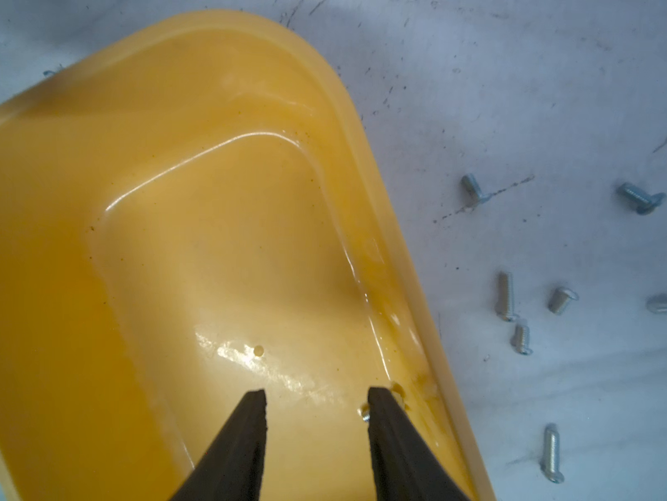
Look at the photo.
Prompt: The spot at pixel x=521, y=442: less than 27cm from camera? (Y/N)
Response: Y

Prompt: Length of the straight line joining the spot at pixel x=404, y=187 and the spot at pixel x=552, y=297?
Response: approximately 9.6cm

Prompt: Any idea how far the spot at pixel x=499, y=370 is from the spot at pixel x=521, y=442?
Response: approximately 4.1cm

Prompt: Calculate the distance from the spot at pixel x=256, y=314 to the spot at pixel x=277, y=140.
Response: approximately 9.0cm

Prompt: distance camera the spot at pixel x=256, y=314
Response: approximately 15.8cm

Prompt: What's the z-distance of the spot at pixel x=552, y=297 from the camera?
Response: approximately 15.9cm

